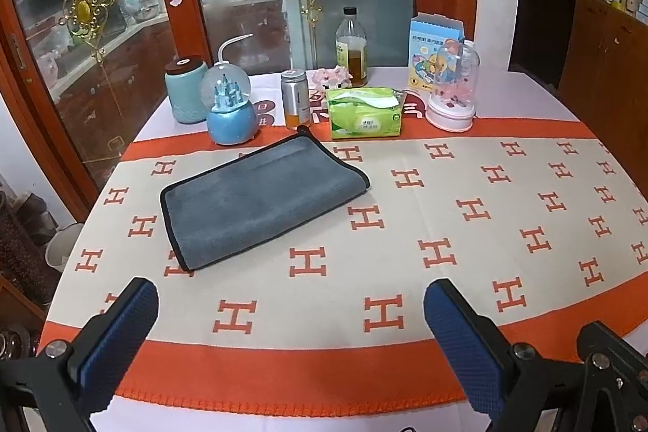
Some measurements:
Q: How much length does the folded towel have?
A: 0.295m
Q: Work out whether the folded towel or the tissue pack is the more distant one.
A: The tissue pack
